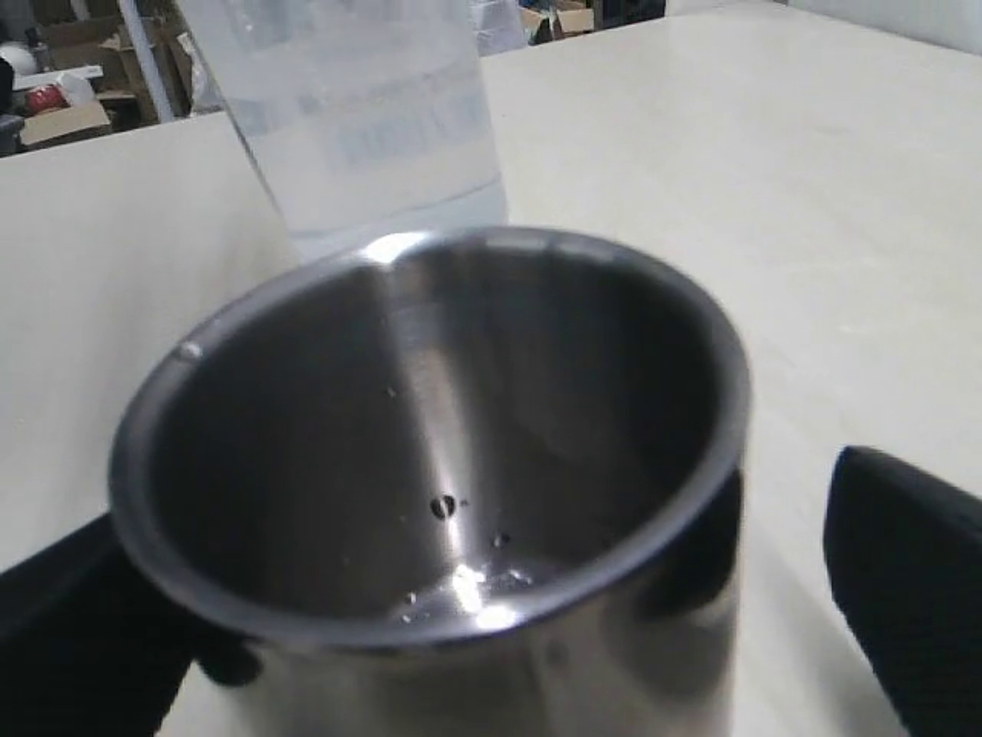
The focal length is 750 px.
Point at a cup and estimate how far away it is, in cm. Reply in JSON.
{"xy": [436, 462], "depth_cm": 13.3}
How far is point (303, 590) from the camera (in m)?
0.12
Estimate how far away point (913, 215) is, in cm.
27.4
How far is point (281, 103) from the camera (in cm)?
19.2
